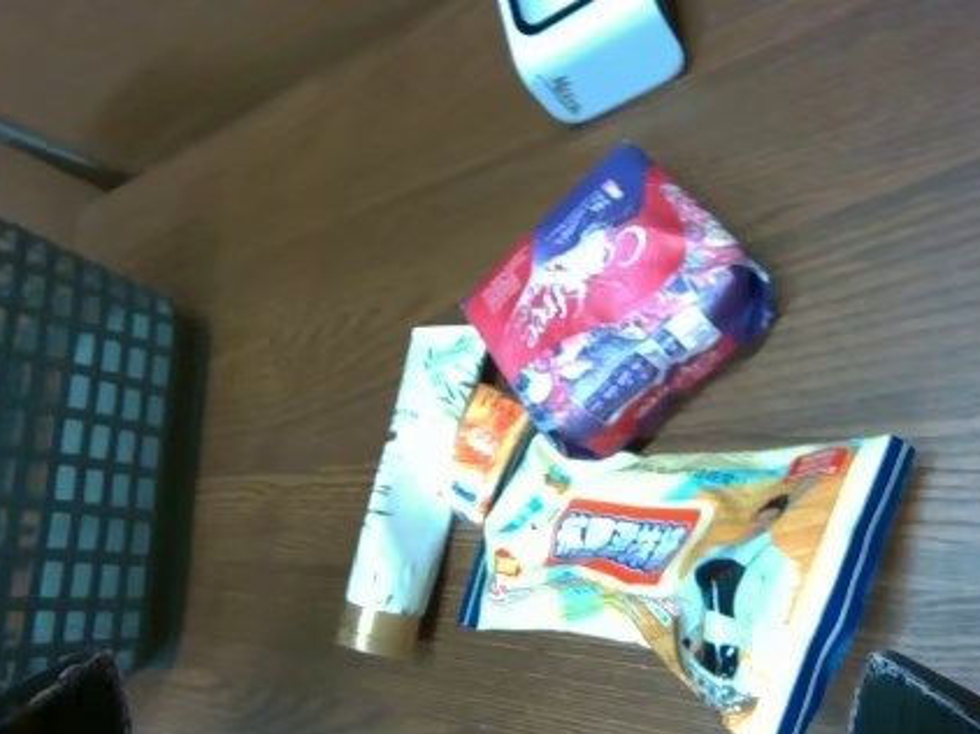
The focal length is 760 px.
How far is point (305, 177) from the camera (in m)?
0.672
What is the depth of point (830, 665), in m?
0.281
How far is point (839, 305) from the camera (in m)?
0.359
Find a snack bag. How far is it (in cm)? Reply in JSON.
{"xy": [695, 556], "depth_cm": 30.8}
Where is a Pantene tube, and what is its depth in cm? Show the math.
Location: (407, 521)
Opposite edges: (374, 652), (457, 326)
Size in the image = sqrt((457 - 374)**2 + (652 - 326)**2) = 336 px
True size ~ 20.7 cm
Distance = focal length * true size / size in the image = 760 * 20.7 / 336 = 46.8 cm
